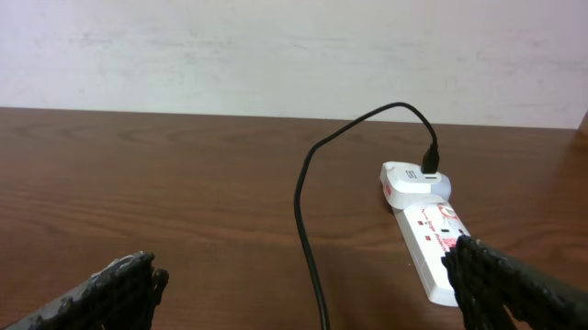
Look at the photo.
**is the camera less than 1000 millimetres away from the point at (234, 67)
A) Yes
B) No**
A

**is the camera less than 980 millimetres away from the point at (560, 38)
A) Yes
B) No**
A

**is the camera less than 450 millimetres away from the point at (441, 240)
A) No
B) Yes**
B

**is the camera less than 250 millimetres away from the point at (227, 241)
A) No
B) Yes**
A

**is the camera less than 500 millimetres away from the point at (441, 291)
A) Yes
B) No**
A

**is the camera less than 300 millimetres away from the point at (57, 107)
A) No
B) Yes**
A

